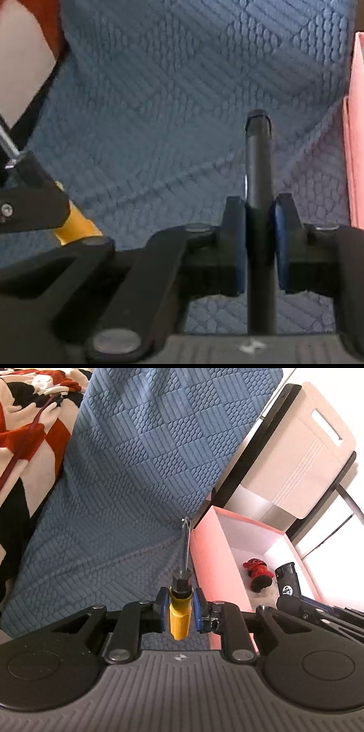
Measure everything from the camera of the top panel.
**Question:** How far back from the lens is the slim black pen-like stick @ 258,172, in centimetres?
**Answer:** 12.9 cm

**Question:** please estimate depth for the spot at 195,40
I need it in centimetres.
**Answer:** 52.3 cm

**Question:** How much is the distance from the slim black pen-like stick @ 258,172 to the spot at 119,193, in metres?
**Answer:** 0.388 m

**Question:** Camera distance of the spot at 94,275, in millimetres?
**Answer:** 83 mm

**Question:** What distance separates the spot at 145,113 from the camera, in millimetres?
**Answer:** 567 mm

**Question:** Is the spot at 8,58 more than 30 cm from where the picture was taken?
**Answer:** Yes

